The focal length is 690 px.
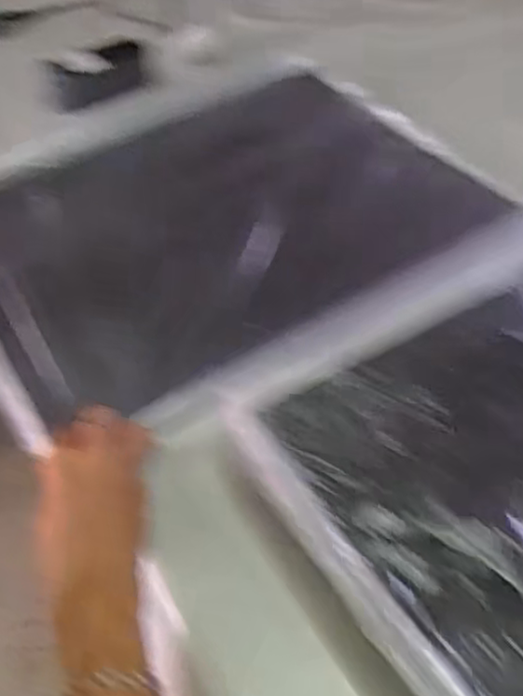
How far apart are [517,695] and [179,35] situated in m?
0.92

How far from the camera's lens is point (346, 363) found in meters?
0.46

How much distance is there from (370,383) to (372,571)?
0.12 metres

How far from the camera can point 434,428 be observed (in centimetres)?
42.6

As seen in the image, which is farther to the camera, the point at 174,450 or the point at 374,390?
the point at 174,450

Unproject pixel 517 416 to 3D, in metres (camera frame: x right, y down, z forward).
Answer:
(0.158, 0.042, 0.436)

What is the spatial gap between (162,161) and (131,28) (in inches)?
15.89

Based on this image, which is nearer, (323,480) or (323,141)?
(323,480)

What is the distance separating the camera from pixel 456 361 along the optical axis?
46.0cm

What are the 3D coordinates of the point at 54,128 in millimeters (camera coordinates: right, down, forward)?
(-270, -287, 888)

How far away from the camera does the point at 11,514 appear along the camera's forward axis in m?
1.45

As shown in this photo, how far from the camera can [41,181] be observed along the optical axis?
0.74 metres

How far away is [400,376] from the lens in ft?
1.49

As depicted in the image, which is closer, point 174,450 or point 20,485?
point 174,450

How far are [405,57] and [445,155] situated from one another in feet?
1.20

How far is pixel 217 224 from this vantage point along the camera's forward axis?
693 millimetres

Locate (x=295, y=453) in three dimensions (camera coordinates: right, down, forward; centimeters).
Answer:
(2.0, 6.3, 42.0)

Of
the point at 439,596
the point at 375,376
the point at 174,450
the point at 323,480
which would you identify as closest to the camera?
the point at 439,596

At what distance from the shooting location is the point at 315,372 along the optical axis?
45.9 centimetres

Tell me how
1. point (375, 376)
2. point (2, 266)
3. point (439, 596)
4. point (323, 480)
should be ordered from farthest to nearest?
point (2, 266)
point (375, 376)
point (323, 480)
point (439, 596)

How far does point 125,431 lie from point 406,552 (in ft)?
0.63

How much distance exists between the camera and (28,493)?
1465 millimetres

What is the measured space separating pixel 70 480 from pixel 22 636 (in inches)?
39.91
